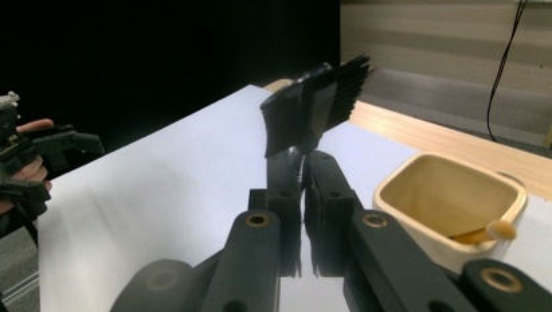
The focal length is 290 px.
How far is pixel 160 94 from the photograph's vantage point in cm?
98.4

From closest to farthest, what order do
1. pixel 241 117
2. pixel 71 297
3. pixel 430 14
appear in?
1. pixel 71 297
2. pixel 241 117
3. pixel 430 14

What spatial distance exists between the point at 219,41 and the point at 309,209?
1089 millimetres

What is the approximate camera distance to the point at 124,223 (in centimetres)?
41.4

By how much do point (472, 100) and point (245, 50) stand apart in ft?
3.756

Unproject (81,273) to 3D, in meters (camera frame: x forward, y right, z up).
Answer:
(0.357, -0.244, -0.147)

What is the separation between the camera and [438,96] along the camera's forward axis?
1584 mm

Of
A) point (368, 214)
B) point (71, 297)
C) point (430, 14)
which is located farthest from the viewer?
point (430, 14)

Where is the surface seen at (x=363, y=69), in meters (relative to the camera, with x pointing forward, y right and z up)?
(0.089, 0.027, 0.027)

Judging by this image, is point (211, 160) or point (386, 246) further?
point (211, 160)

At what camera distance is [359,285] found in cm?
6.9

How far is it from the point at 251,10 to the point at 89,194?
904mm

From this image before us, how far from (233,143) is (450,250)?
0.405m

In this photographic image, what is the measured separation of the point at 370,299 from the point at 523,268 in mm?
296

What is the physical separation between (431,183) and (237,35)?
3.300ft

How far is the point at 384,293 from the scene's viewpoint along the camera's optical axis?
5.2 centimetres

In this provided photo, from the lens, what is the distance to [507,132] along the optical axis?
1.368 metres

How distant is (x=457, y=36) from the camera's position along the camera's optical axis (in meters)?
1.285

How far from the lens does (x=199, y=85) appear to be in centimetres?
105.2

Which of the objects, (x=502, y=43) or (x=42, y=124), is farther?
(x=502, y=43)

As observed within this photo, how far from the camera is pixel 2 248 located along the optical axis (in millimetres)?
1389

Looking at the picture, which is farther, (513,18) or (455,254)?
(513,18)

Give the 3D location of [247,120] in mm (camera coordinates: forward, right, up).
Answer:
(586, -57, 72)
